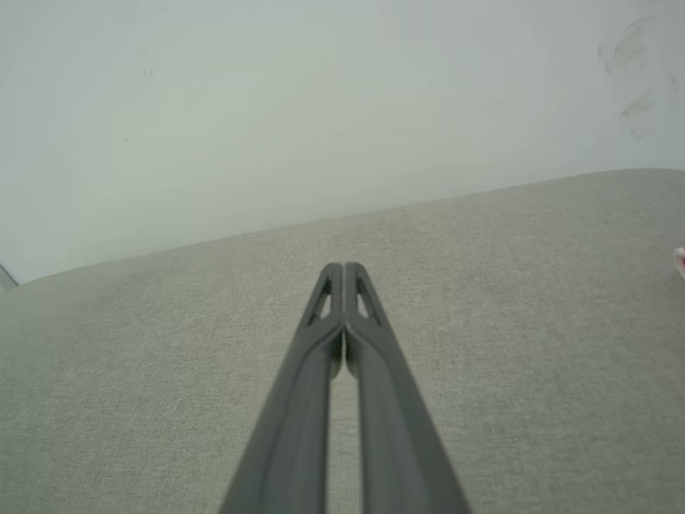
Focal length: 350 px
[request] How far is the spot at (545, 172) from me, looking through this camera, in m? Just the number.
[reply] 0.58
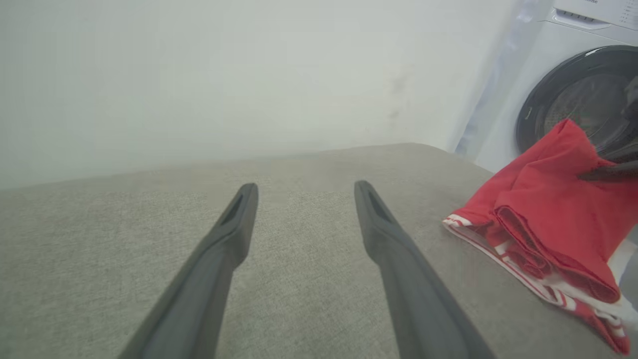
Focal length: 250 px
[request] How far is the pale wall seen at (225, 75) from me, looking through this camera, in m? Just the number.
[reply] 0.45
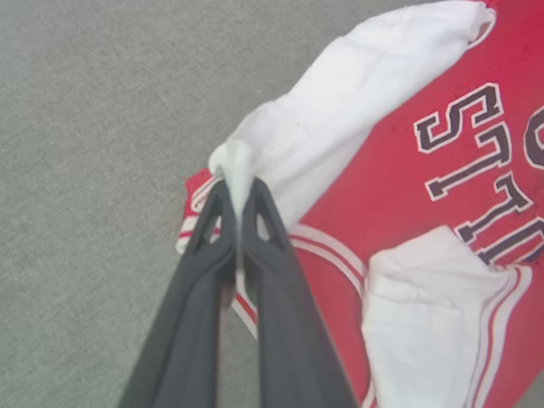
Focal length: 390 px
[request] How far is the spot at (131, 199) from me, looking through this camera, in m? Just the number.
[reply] 0.25
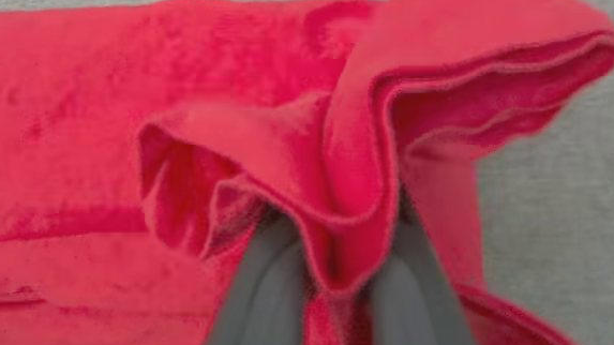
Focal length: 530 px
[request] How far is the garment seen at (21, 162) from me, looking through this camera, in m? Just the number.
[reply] 0.19
